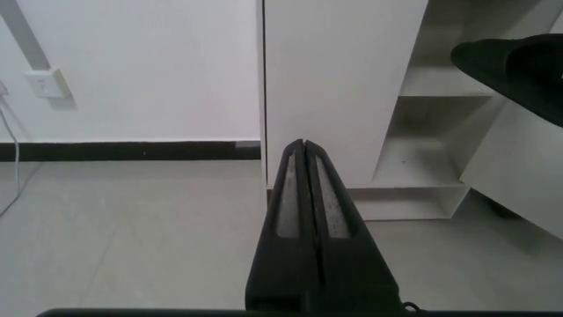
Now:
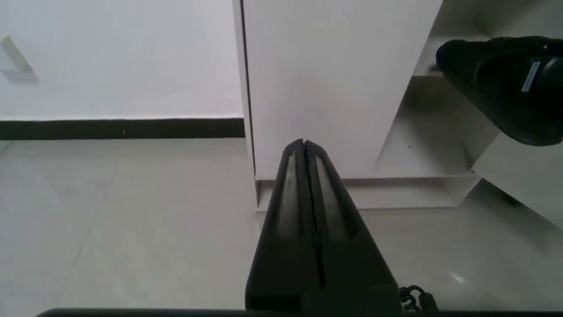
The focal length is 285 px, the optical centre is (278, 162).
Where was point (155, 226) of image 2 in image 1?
[173, 235]
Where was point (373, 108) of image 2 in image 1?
[369, 122]
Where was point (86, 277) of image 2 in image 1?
[109, 281]
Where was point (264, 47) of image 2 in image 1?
[281, 70]
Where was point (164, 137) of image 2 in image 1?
[181, 158]
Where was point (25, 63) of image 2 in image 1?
[67, 91]
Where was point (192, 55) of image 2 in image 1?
[212, 84]
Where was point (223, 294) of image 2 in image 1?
[237, 295]
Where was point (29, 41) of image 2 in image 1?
[75, 73]
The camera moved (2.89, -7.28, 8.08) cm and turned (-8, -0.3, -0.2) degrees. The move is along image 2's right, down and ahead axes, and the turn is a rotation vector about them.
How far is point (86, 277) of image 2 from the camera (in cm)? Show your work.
In image 1: (109, 281)
Lens distortion: small
Corrected for the turn = (109, 281) rotated by (8, 0.3, 0.2) degrees = (118, 236)
Disparity in y = 236 - 277 = -41 px
Pixels from centre = 236 - 162 = 74 px
Depth = (focal length × move down - pixels from centre × move ahead) / disparity = (285 × (-7.28) - 74 × 8.08) / (-41) = (-2074.8 - 597.92) / (-41) = -2672.72 / (-41) = 65.2 cm
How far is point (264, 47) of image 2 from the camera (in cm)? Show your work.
In image 1: (281, 70)
Lens distortion: small
Corrected for the turn = (281, 70) rotated by (8, 0.3, 0.2) degrees = (283, 24)
Disparity in y = 24 - 47 = -23 px
Pixels from centre = 24 - 162 = -138 px
Depth = (focal length × move down - pixels from centre × move ahead) / disparity = (285 × (-7.28) - (-138) × 8.08) / (-23) = (-2074.8 - (-1115.04)) / (-23) = -959.76 / (-23) = 41.7 cm
